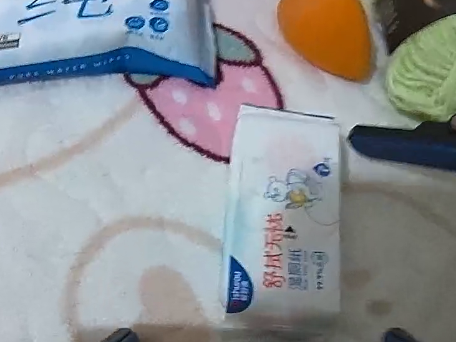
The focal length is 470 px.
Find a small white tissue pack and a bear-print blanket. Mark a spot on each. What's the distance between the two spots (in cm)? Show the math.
Small white tissue pack: at (288, 224), depth: about 16.4 cm
Bear-print blanket: at (3, 218), depth: about 15.3 cm
Offset across the image: about 10.4 cm
Depth offset = 16.4 - 15.3 = 1.1 cm
Straight-line distance = sqrt(offset across the image^2 + depth offset^2) = sqrt(10.4^2 + 1.1^2) = 10.5 cm
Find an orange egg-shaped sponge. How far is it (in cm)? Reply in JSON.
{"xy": [328, 24], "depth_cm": 18.4}
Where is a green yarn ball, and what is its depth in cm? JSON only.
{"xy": [453, 12], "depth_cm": 16.9}
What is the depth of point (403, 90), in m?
0.197
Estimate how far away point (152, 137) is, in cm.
17.8
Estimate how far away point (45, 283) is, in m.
0.152
